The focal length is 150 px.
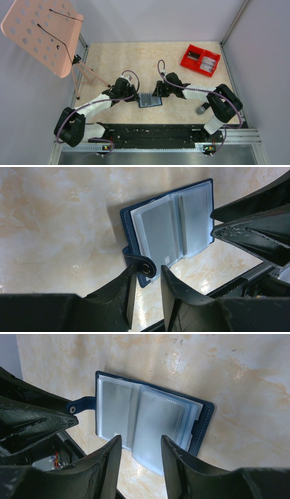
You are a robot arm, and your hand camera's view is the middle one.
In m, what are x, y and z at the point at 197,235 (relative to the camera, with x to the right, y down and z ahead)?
(0.078, -0.021, 0.222)

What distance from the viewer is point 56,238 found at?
14.4 centimetres

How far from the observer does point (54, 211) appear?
0.136m

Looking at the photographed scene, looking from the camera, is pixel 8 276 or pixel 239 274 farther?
pixel 239 274

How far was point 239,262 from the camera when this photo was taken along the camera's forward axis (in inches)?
13.74

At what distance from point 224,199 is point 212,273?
0.143m

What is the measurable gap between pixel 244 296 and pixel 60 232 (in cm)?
46.0

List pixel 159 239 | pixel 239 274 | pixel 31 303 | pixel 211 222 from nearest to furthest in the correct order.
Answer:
pixel 31 303
pixel 159 239
pixel 211 222
pixel 239 274

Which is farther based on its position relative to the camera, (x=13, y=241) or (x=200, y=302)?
(x=13, y=241)

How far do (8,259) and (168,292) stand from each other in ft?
0.463

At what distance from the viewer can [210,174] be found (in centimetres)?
21.4

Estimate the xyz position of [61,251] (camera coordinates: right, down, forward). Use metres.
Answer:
(-0.084, 0.002, 0.150)

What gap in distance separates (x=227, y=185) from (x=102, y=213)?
20.9 cm

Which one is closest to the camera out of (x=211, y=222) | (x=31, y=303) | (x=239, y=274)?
(x=31, y=303)

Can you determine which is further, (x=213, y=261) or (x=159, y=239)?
(x=213, y=261)

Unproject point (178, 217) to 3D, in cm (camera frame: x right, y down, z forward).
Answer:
(4.4, -4.3, 19.7)

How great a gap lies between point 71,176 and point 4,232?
0.073 m

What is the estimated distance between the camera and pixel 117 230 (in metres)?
0.172

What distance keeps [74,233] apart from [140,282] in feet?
0.316

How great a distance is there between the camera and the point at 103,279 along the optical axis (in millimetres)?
183

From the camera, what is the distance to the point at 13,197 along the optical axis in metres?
0.120

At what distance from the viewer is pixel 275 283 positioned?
0.406 meters

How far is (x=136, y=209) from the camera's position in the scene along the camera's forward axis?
0.511 ft
